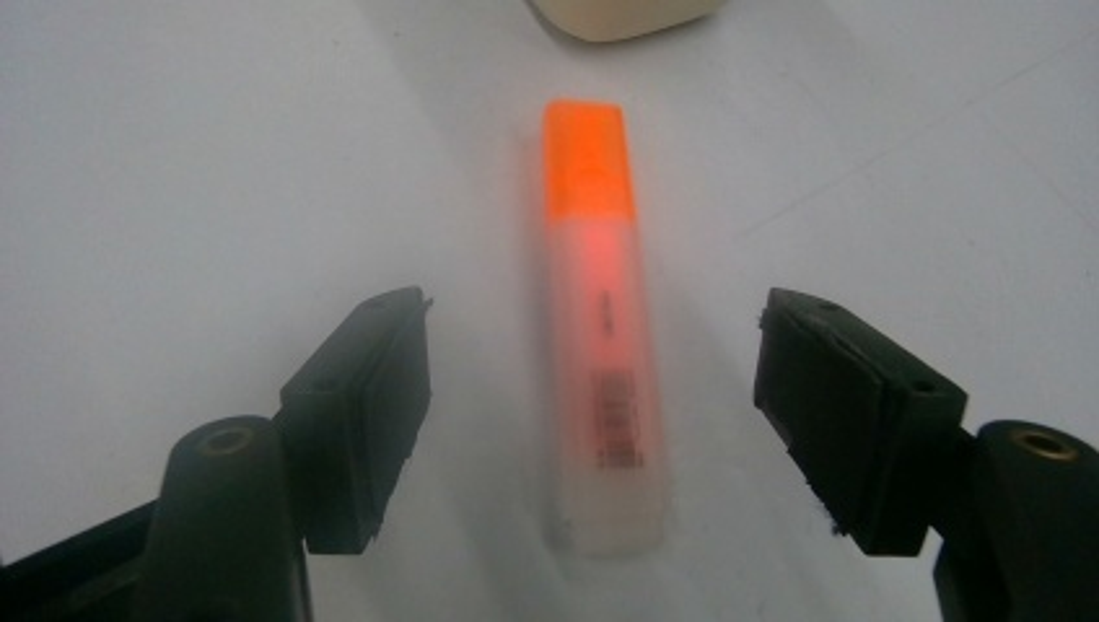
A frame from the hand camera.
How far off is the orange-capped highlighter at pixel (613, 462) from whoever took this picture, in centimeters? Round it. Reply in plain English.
The range from the camera to the orange-capped highlighter at pixel (613, 462) is 12 centimeters.
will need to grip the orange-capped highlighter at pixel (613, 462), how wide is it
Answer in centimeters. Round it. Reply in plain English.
The orange-capped highlighter at pixel (613, 462) is roughly 2 centimeters across.
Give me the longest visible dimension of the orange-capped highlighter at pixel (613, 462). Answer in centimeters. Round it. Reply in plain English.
The actual length of the orange-capped highlighter at pixel (613, 462) is close to 12 centimeters.
